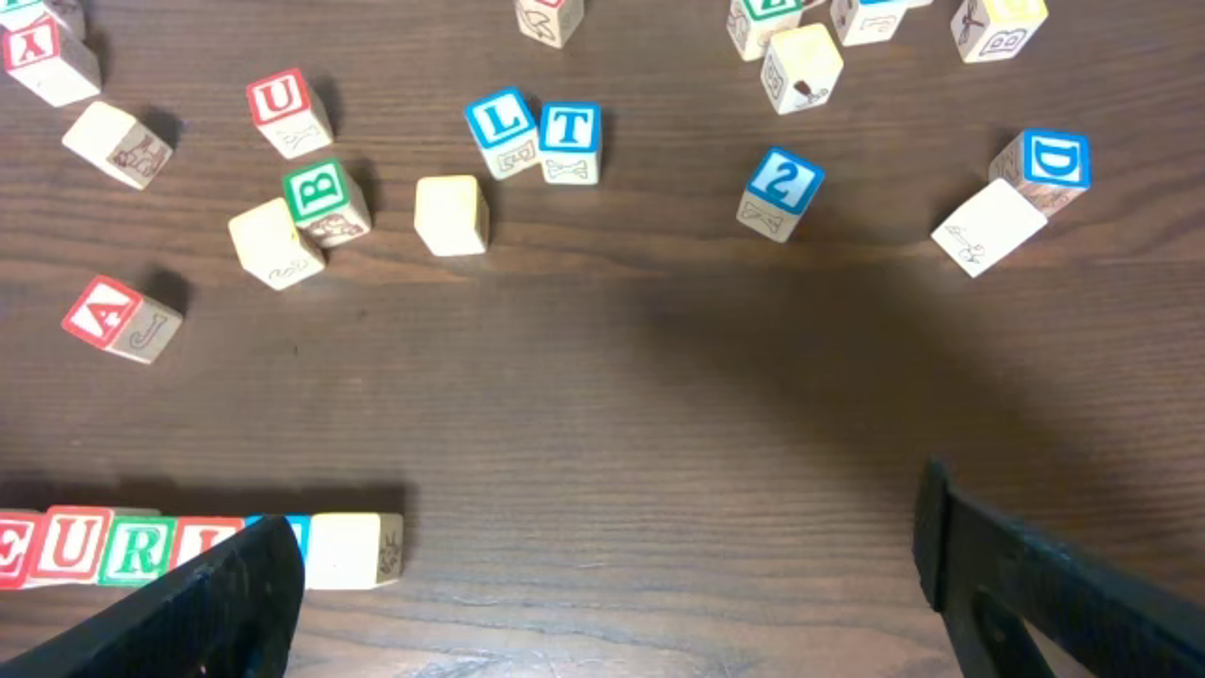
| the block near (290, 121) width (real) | 3.5 centimeters. |
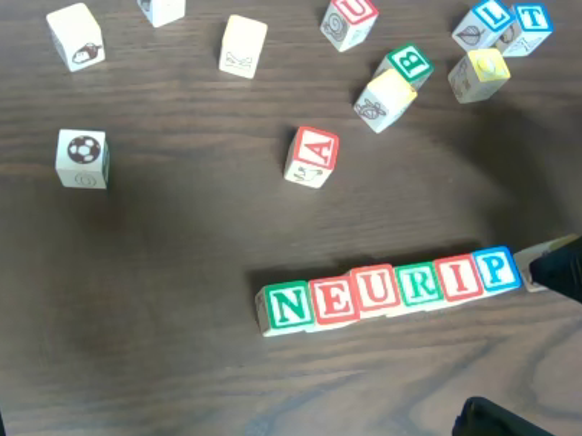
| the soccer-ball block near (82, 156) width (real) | 3.4 centimeters. |
